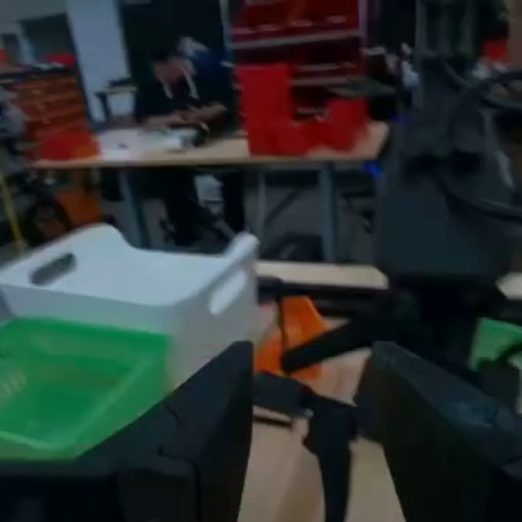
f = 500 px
If a marble started at the white basket at (90,279) and rolled straight toward the right edge of the photo, would it cross the photo's centre line?
(a) yes
(b) no
Answer: (a) yes
With pixel x increasing to the right, is the white basket at (90,279)'s x-coordinate minus the image centre's x positive or negative?
(a) positive
(b) negative
Answer: (b) negative
